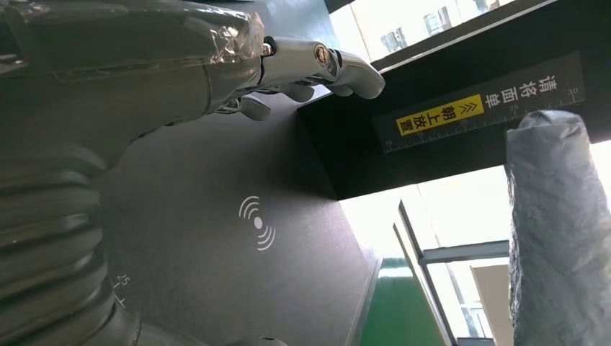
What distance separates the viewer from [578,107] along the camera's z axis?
0.983ft
